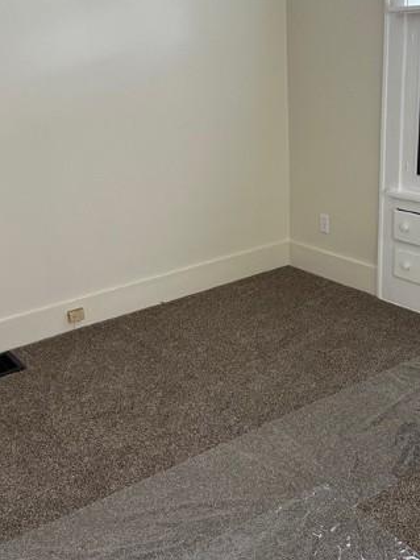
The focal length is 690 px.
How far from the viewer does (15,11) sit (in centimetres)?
316

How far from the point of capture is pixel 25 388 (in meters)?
3.20

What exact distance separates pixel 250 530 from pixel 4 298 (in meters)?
1.83

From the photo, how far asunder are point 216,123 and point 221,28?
20.5 inches

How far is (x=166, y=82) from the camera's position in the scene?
3.69 metres

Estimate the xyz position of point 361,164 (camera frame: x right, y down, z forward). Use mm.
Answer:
(845, -647, 3805)

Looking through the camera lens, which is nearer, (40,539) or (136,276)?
(40,539)

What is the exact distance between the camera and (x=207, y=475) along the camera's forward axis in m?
2.52

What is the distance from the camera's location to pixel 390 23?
3.38 m

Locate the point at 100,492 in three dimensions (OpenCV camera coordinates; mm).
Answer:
(-376, 732, 2476)

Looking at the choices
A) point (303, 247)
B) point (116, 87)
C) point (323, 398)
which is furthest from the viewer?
point (303, 247)

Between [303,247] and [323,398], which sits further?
[303,247]

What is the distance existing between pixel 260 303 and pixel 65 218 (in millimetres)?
1176

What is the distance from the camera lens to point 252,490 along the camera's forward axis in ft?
7.95

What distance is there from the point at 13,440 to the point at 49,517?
1.72ft

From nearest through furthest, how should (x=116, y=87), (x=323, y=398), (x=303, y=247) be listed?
(x=323, y=398), (x=116, y=87), (x=303, y=247)

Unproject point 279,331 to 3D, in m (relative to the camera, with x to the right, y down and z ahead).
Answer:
(0.36, 0.26, 3.60)

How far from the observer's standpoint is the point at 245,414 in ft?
9.47

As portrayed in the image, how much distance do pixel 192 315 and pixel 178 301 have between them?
0.23 m

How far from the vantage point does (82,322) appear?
12.3ft

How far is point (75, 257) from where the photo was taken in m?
3.65

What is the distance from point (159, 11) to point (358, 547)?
8.95ft

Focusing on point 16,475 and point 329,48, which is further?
point 329,48
